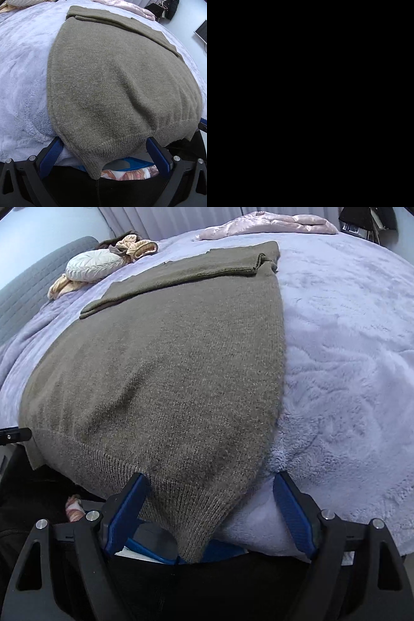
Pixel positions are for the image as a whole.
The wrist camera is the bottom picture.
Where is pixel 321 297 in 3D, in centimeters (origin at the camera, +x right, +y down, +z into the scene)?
(9.8, -10.2, 12.5)

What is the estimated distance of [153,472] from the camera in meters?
0.103

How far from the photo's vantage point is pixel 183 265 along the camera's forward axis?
0.315 meters

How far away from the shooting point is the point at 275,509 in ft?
0.282

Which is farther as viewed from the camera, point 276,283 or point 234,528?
point 276,283

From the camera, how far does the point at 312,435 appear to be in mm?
86

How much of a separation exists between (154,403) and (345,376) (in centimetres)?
11.3

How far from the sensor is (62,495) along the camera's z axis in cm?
26.1

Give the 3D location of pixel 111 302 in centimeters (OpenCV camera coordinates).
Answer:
(-17.1, -20.3, 27.9)

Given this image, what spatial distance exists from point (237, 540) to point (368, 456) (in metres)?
0.083

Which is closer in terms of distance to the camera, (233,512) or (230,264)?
(233,512)

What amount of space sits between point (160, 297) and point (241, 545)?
26.4 centimetres

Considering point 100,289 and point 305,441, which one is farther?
point 100,289

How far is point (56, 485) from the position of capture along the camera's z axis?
26.3 centimetres

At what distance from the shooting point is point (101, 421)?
12.7cm

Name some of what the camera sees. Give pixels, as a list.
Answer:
- blanket (372,360)

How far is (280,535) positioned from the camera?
0.080m

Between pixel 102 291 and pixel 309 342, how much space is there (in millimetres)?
613
